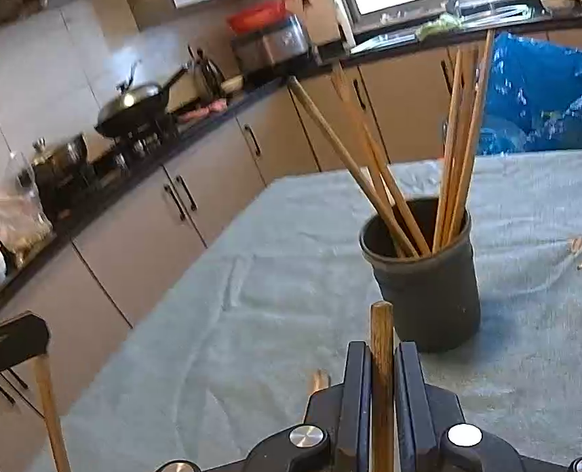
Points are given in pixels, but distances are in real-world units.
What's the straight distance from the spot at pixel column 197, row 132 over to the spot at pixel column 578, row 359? 134.4 centimeters
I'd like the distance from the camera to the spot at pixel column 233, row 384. 37.2 centimeters
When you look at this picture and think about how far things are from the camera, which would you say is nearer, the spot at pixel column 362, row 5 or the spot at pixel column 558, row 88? The spot at pixel column 558, row 88
